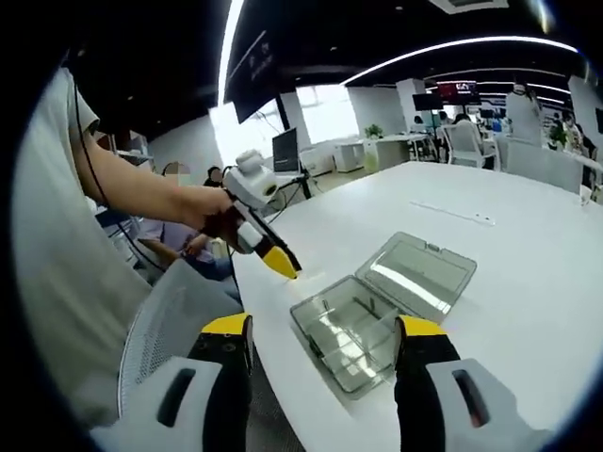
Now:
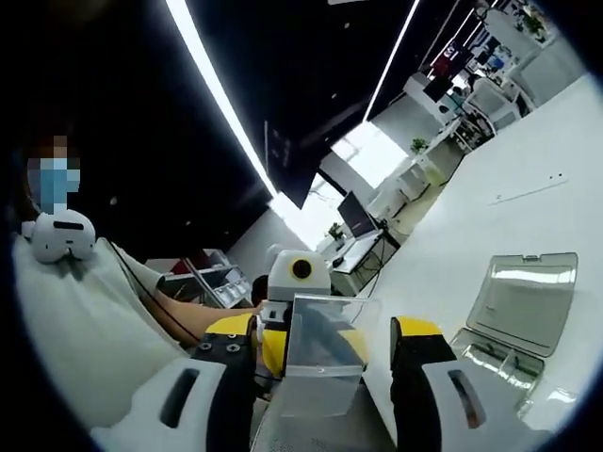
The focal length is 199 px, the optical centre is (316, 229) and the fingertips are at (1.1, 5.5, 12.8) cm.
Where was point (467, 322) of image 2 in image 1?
[356, 273]
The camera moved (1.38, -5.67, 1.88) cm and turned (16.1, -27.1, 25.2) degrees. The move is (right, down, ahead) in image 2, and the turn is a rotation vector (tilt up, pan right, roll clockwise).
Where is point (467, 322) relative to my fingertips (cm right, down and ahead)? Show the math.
Match in image 1: (356, 273)
Lens distortion: too large to triangulate
Estimated depth: about 20.7 cm
Right of the camera: about 22.5 cm
Down from the camera: about 13.9 cm
From the fingertips = (right, down, depth) - fingertips = (22.5, 13.9, 20.7) - (1.1, 5.5, 12.8) = (21.4, 8.4, 7.9) cm
Would closing now pinch that exact spot? no
